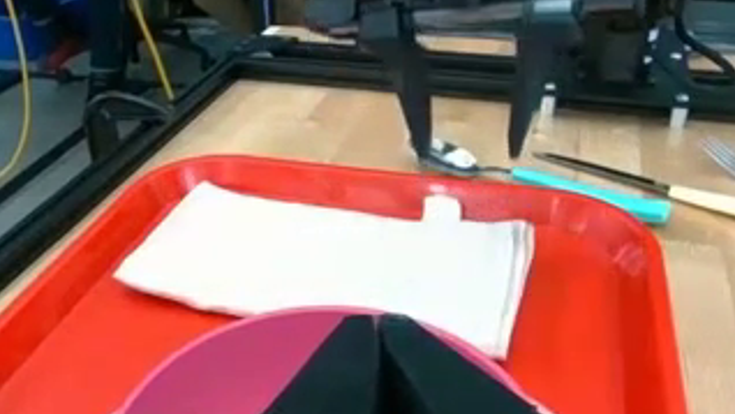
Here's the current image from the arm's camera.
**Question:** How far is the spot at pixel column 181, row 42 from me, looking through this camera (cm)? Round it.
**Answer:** Maybe 329 centimetres.

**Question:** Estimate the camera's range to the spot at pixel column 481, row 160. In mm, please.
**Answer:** Roughly 620 millimetres from the viewpoint.

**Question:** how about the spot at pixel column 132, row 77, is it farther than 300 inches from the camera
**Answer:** No.

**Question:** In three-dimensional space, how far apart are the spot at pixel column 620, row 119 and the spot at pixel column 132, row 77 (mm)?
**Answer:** 2720 millimetres

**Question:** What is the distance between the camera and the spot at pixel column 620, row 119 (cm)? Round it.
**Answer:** The spot at pixel column 620, row 119 sits about 68 centimetres away.

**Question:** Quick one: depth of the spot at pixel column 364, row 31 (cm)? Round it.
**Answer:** It's about 43 centimetres away.

